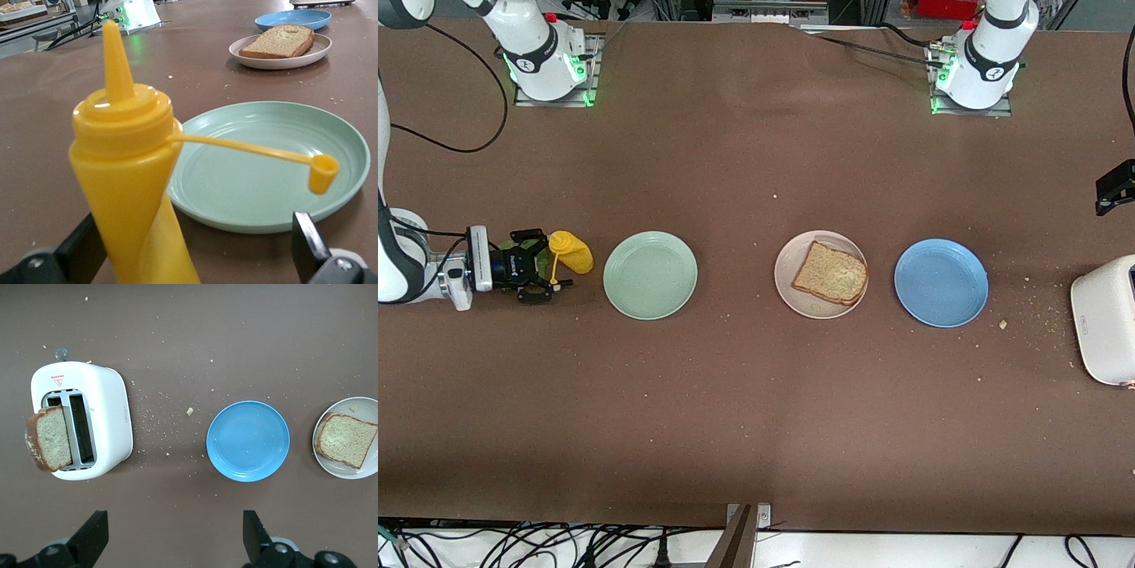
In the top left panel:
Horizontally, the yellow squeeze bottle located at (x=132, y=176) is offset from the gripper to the left.
